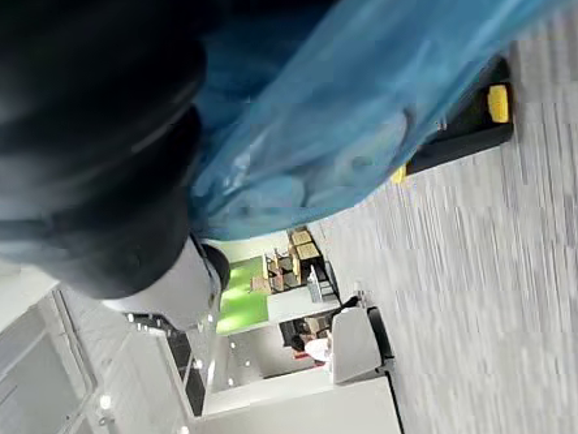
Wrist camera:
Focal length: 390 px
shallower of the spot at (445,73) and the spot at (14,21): The spot at (14,21).
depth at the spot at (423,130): 21.5 centimetres.
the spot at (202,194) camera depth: 18.8 centimetres.
